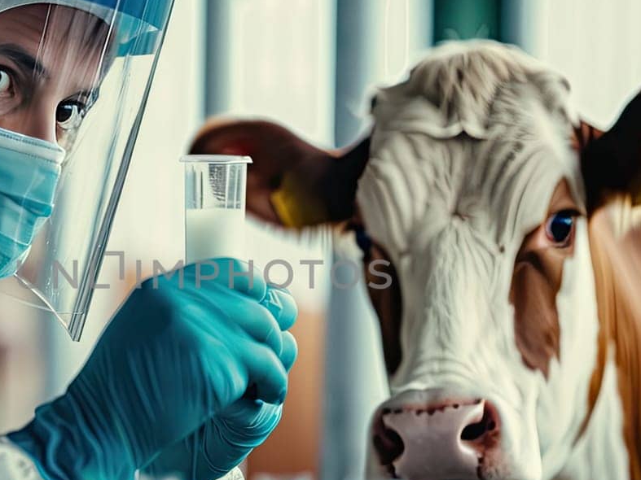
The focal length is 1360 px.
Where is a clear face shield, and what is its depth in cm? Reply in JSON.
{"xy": [31, 120], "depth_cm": 84.1}
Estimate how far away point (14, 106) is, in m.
0.844
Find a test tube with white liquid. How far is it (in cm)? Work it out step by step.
Pixel: (214, 207)
Edge pixels: (213, 257), (216, 154)
Apparent size = √((216 − 213)² + (257 − 154)²) = 103 px
True size ≈ 5.9 cm
Depth = focal length × true size / apparent size = 1360 × 5.9 / 103 = 77.9 cm
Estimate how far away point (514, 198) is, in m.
1.049
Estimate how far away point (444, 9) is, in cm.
120.0
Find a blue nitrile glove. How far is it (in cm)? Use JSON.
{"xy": [155, 383], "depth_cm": 75.5}
